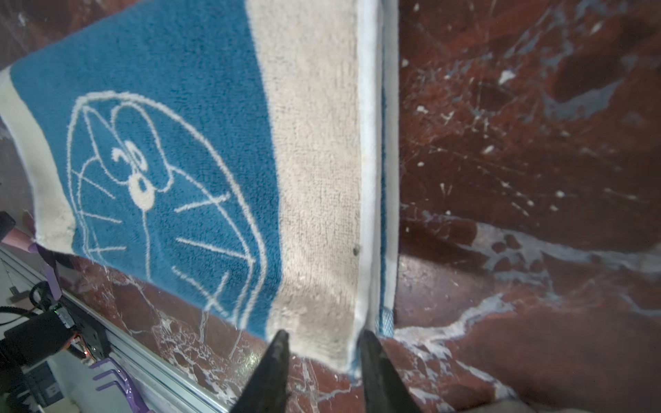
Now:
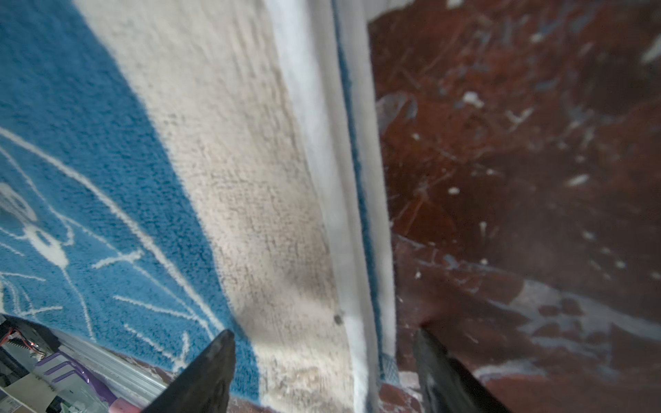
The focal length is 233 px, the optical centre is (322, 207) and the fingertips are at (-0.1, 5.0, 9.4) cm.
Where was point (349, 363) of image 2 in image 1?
[353, 301]
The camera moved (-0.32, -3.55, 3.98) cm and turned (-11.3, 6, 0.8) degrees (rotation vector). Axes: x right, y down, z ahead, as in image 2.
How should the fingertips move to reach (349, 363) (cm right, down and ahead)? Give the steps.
In image 1: (353, 301)
Lens distortion: small
Without the rotation = (353, 301) rotated by (11.3, -6, -0.8) degrees = (328, 250)
Parallax in y = 250 - 363 = -113 px
Pixels from centre = 250 - 207 = 43 px
Depth = (focal length * move down - pixels from centre * move ahead) / parallax = (233 * (-3.55) - 43 * 3.98) / (-113) = (-827.15 - 171.14) / (-113) = -998.29 / (-113) = 8.8 cm
Right of the camera ≈ 1.0 cm
Down from the camera ≈ 5.6 cm
Offset = (right, down, depth) - fingertips = (1.0, 5.6, 8.8) - (-0.1, 5.0, 9.4) = (1.1, 0.6, -0.6) cm
Would closing now pinch that exact spot? yes
